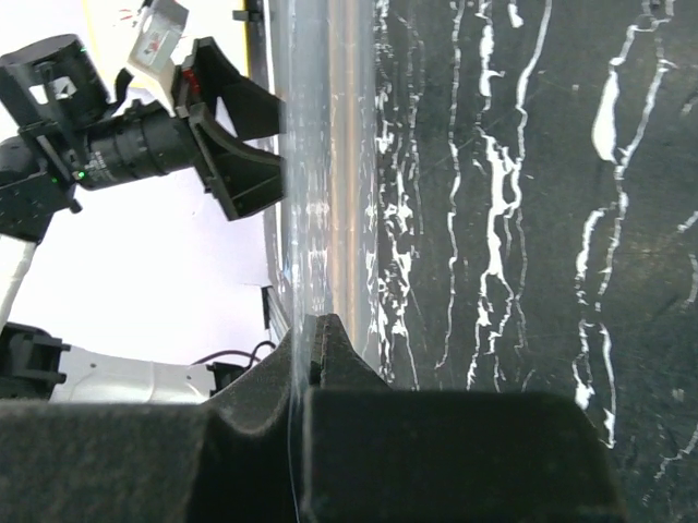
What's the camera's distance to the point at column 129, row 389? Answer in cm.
Roughly 57.2 centimeters.
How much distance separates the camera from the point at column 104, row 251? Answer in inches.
I'd say 34.0 inches.
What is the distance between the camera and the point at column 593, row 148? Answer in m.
Close to 0.158 meters.
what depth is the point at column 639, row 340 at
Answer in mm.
150 millimeters or so.
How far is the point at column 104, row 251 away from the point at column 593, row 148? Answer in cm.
Straight line: 88.6 centimeters.
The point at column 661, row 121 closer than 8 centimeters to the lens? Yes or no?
no
